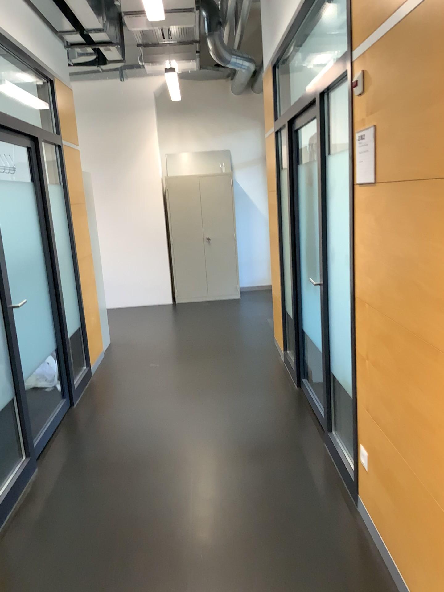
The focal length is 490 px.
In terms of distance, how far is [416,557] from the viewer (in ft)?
5.56

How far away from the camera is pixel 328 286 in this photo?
2859mm

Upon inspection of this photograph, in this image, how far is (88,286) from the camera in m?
4.62

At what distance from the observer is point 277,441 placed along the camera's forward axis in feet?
10.2

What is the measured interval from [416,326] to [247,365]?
303 cm

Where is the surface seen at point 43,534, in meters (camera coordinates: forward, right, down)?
(2.40, -0.86, 1.19)

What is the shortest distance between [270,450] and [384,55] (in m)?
2.23

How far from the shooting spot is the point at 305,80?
14.4 feet

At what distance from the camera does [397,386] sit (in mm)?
1805

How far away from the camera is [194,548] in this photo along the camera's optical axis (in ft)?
7.33

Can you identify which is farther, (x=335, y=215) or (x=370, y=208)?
(x=335, y=215)

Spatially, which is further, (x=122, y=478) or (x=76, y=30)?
(x=76, y=30)

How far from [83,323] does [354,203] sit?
302 cm

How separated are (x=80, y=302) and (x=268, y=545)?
2749 millimetres

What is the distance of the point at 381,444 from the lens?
79.8 inches

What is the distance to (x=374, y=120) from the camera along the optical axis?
5.97ft

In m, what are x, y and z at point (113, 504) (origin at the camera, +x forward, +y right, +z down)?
(2.59, -0.57, 1.13)

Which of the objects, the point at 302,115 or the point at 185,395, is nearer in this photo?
the point at 302,115

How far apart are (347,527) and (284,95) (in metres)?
3.69

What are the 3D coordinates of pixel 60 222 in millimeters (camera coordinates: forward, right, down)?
(3775, -1231, -516)

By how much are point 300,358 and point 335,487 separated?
1402 mm

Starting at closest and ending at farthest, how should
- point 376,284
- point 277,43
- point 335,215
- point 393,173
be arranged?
1. point 393,173
2. point 376,284
3. point 335,215
4. point 277,43

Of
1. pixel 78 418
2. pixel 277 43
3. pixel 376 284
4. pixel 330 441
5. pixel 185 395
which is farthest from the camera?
pixel 277 43
